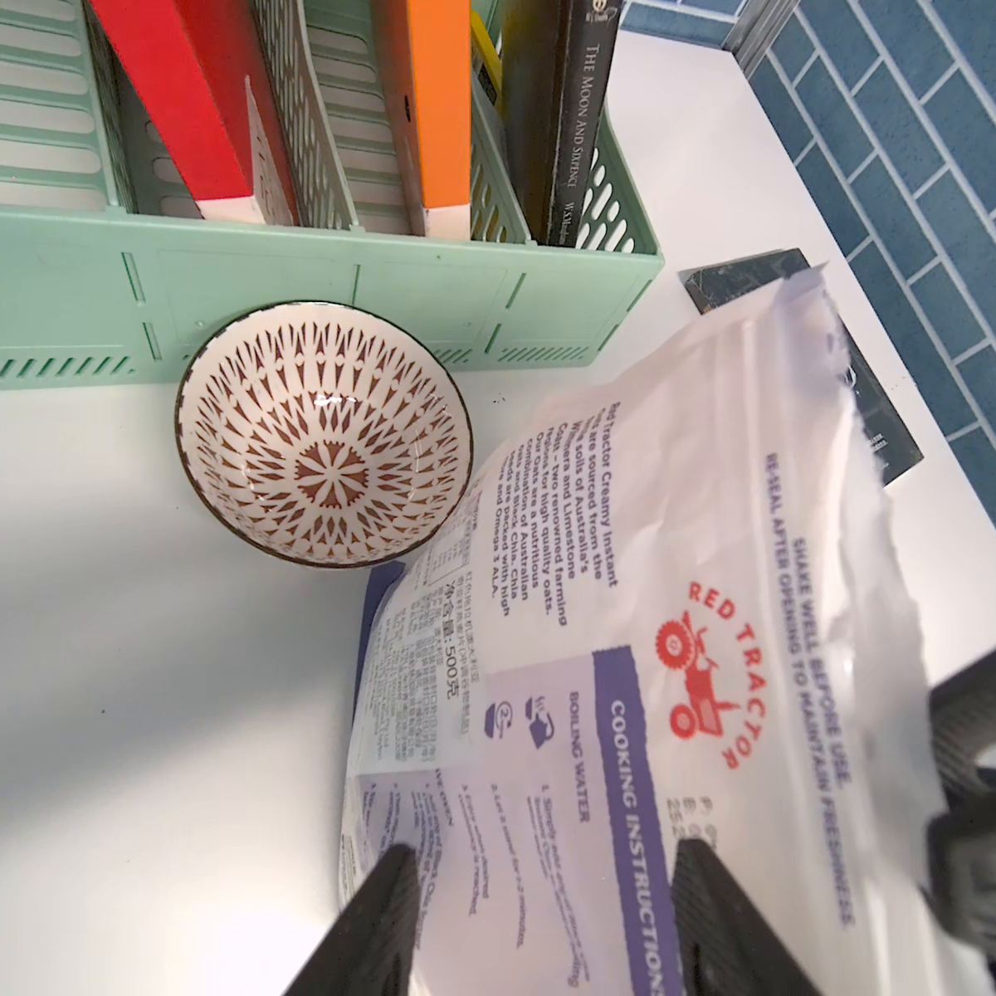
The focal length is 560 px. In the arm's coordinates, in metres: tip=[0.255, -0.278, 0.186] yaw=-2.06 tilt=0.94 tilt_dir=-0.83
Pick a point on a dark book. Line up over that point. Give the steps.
Dark book: at (578, 60)
Going straight down, the gripper lands at: (473, 832)
Error right in the image ≈ 0.010 m
Error up in the image ≈ 0.213 m
Image right, in the arm's axes = (cos(yaw), sin(yaw)) = (cos(-2.06), sin(-2.06)) = (-0.470, -0.883)
Image up, in the arm's axes = (-sin(yaw), cos(yaw)) = (0.883, -0.470)
Move = error right × image right + error up × image up = 0.010 × (-0.470, -0.883) + 0.213 × (0.883, -0.470) = (0.183, -0.109) m
Target = tip + move = (0.255, -0.278) + (0.183, -0.109) = (0.438, -0.387) m
Length of the move = √(0.183² + (-0.109)²) = 0.213 m
Already lined up (within 0.02 m)? 0.213 ≥ 0.02, so no
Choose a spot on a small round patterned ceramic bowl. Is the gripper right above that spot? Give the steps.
Small round patterned ceramic bowl: at (324, 420)
Going straight down, the gripper lands at: (473, 832)
Error right in the image ≈ -0.047 m
Error up in the image ≈ 0.163 m
Image right, in the arm's axes = (cos(yaw), sin(yaw)) = (cos(-2.06), sin(-2.06)) = (-0.470, -0.883)
Image up, in the arm's axes = (-sin(yaw), cos(yaw)) = (0.883, -0.470)
Move = error right × image right + error up × image up = -0.047 × (-0.470, -0.883) + 0.163 × (0.883, -0.470) = (0.166, -0.035) m
Target = tip + move = (0.255, -0.278) + (0.166, -0.035) = (0.421, -0.313) m
Length of the move = √(0.166² + (-0.035)²) = 0.170 m
Lined up (within 0.02 m)? 0.170 ≥ 0.02, so no
